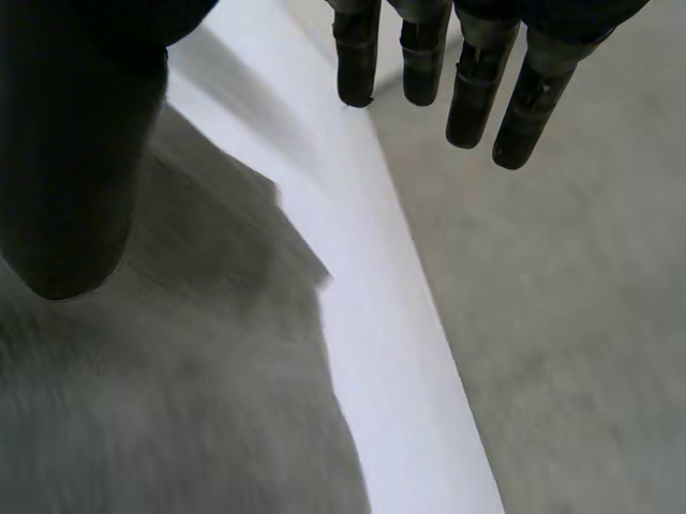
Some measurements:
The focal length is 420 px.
the depth at the point at [629, 467] (cm)? Just the number.
51.6
Next: the point at [614, 190] or the point at [384, 142], which is closer to the camera?
point at [614, 190]
Where along the depth axis is the point at [237, 32], counting from the camera (cm)? Just the number.
45.0
What's the distance from my viewpoint to the point at [459, 251] (cm)? Just the number.
70.1
